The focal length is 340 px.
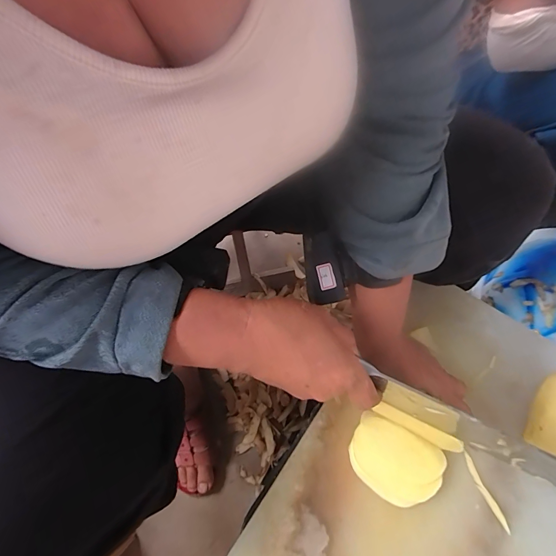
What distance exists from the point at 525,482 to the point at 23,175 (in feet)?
1.683

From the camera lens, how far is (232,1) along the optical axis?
14.8 centimetres

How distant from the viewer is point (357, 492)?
36.0 centimetres

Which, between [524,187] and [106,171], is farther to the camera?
[524,187]

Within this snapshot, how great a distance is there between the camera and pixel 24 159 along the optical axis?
0.150 meters

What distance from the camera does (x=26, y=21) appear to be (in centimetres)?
12.4

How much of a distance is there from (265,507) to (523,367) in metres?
0.336

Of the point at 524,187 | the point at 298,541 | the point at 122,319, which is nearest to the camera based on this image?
the point at 122,319

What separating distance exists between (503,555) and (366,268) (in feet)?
1.079

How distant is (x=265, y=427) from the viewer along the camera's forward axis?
61.0 centimetres

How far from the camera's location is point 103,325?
0.708 ft

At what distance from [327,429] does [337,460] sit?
1.25 inches

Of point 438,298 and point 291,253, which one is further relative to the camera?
point 291,253

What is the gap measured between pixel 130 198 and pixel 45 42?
0.220 feet

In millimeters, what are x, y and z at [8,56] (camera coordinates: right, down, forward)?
(-100, -82, 126)

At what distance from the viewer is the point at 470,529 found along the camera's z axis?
1.151 ft

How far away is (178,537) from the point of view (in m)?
0.568

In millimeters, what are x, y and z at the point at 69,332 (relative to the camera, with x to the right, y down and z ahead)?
(-134, 35, 218)

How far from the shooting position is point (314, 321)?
25.0 cm

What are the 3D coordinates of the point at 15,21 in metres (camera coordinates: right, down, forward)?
(-0.095, -0.092, 0.122)

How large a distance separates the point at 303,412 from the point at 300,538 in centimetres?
24.9

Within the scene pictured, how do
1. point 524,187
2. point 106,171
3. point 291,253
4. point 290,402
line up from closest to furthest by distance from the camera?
point 106,171
point 524,187
point 290,402
point 291,253

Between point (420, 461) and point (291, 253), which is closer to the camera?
point (420, 461)
